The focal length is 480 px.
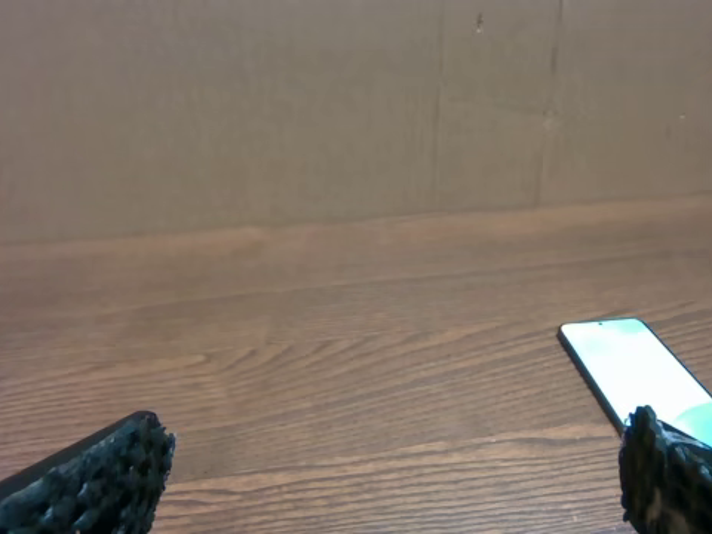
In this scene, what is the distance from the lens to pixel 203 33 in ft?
1.723

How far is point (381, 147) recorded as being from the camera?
1.953 ft

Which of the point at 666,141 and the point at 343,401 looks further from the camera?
the point at 666,141

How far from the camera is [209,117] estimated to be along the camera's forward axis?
564mm

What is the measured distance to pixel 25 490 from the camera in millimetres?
67

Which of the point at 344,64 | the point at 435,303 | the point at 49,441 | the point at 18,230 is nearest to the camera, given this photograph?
the point at 49,441

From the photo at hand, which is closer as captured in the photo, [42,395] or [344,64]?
[42,395]

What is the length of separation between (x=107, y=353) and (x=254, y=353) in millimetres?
119

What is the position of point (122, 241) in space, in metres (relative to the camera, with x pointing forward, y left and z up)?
(0.598, 0.275, 0.031)

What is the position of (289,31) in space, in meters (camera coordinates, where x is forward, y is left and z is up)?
(0.530, 0.070, 0.255)

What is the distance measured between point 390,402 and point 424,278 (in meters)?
0.178

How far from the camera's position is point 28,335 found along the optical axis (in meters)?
0.438

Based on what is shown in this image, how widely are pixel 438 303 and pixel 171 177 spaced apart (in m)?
0.355

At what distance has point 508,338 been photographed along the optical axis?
39.3 centimetres

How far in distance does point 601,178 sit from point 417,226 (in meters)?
0.274

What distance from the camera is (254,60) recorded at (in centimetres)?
54.0

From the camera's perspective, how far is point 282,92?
0.558m

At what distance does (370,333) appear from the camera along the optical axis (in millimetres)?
413

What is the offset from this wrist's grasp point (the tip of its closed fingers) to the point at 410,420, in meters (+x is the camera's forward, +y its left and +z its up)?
(0.229, -0.029, -0.070)

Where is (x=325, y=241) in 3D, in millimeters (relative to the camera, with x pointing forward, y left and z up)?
(574, 34, 31)

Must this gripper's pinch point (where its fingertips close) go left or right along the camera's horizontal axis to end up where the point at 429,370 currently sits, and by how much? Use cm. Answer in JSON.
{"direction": "right", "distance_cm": 4.9}

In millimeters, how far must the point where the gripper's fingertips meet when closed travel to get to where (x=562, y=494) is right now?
227

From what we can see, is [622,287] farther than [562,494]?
Yes

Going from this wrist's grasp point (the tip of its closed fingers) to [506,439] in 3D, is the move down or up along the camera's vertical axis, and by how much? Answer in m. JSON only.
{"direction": "down", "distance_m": 0.078}

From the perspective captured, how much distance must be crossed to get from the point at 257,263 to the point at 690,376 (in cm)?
41.3

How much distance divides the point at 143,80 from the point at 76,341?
11.36 inches

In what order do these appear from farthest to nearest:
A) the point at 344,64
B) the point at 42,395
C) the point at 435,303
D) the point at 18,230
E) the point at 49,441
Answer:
the point at 18,230 → the point at 344,64 → the point at 435,303 → the point at 42,395 → the point at 49,441
